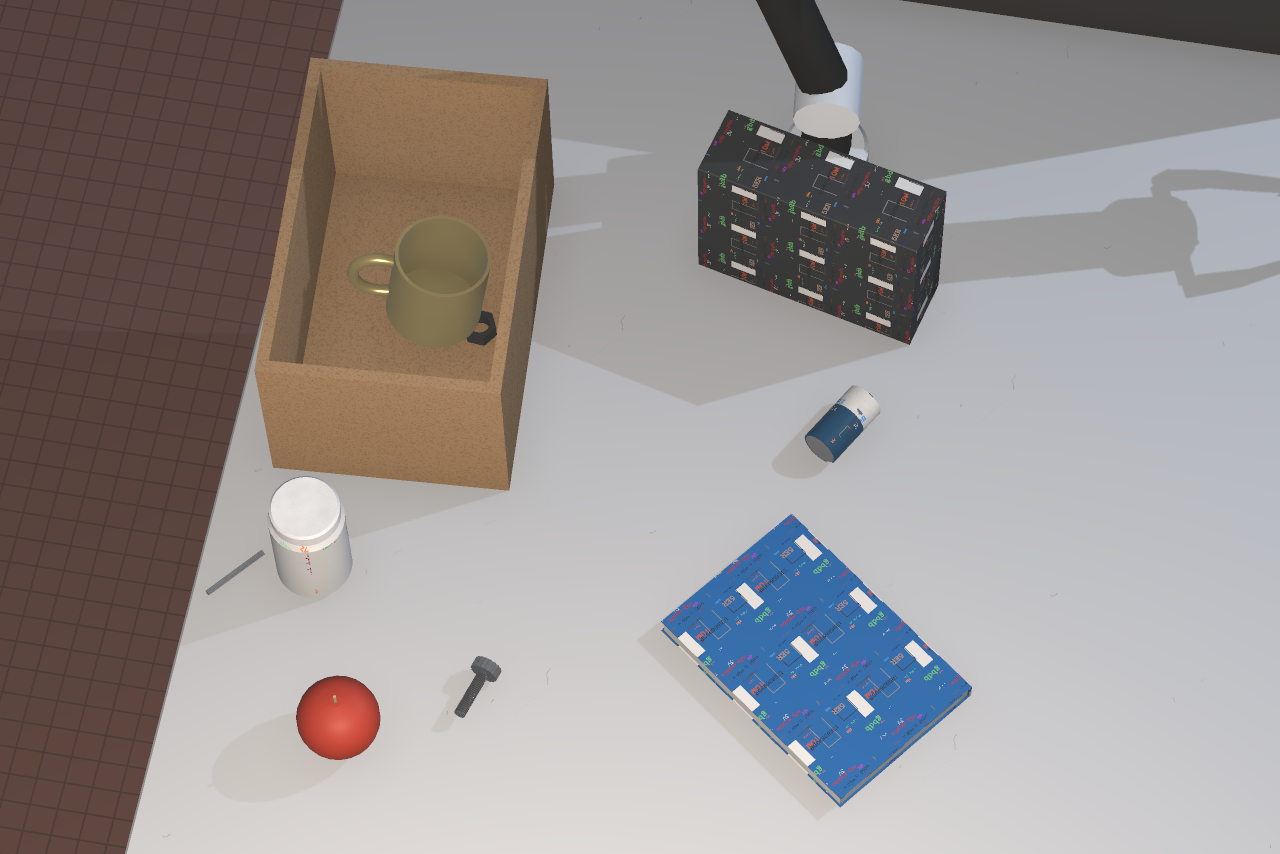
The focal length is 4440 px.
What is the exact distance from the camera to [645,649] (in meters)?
3.637

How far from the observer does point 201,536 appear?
180.62 inches

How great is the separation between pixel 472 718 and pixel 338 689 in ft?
0.397

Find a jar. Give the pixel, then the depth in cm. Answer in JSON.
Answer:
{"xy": [309, 537], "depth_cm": 356.8}

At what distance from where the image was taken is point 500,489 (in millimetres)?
3707

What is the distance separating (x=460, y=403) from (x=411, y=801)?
32.3 cm

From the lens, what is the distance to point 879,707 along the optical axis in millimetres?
3590

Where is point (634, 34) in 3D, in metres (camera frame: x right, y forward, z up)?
(-0.005, 3.917, 0.347)

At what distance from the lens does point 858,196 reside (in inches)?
143.79

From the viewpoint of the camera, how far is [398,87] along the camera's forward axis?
3716mm

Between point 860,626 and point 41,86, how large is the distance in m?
1.575

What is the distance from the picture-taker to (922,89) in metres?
3.886

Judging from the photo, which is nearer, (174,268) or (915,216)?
(915,216)

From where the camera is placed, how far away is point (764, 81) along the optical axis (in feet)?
12.770

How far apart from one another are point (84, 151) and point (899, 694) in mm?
1548

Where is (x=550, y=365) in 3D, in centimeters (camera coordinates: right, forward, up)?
(-7.6, 376.2, 5.2)

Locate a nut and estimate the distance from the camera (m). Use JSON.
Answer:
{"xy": [487, 333], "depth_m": 3.759}
